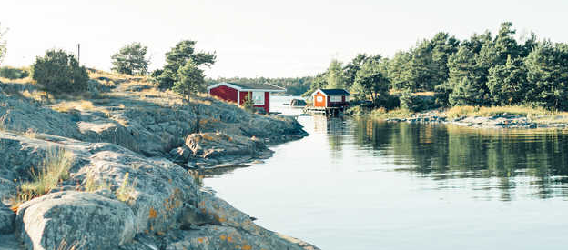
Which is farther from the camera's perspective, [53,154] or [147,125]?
[147,125]

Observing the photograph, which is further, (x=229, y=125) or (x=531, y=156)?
(x=229, y=125)

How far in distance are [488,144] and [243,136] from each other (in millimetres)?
20653

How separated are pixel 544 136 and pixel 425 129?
56.6 ft

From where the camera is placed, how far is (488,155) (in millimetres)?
43517

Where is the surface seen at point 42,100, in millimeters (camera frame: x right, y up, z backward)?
(-18154, 1843, -48125)

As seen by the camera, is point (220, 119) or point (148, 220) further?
point (220, 119)

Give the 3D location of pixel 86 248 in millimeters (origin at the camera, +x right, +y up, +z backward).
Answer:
(-2792, -1761, -9041)

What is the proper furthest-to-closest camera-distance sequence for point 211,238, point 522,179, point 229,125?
point 229,125, point 522,179, point 211,238

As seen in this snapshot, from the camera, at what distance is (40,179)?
11.5 m

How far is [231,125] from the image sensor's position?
61135mm

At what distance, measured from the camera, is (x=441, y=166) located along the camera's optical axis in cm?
3728

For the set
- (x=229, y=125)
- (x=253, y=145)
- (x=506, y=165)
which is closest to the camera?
(x=506, y=165)

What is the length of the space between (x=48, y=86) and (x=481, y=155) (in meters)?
35.3

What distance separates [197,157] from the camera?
42.2 metres

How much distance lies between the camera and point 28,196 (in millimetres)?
10837

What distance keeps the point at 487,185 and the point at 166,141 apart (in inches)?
965

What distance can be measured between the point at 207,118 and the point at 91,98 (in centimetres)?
1066

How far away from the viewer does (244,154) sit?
44899 mm

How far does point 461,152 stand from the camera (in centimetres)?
4591

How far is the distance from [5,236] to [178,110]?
153ft

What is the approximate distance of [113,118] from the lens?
4308 centimetres

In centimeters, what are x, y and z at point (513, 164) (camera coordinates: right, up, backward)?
(1401, -238, -3780)
